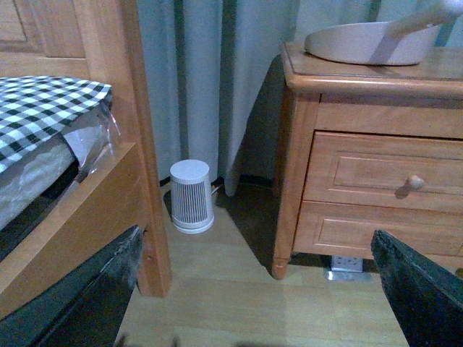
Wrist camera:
<question>My fingers vs the checked cover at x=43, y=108: how far apart, left to right? (in cm) Answer in JSON. Count right as positive.</question>
<answer>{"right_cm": -20.2}</answer>
<question>Under 60 centimeters from my fingertips to the nightstand? Answer in JSON.</question>
<answer>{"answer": true}</answer>
<question>Please estimate how far the checked cover lies ahead of the gripper tips along its pointing axis. (in cm) Answer in JSON.</question>
<answer>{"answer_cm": 21.3}</answer>
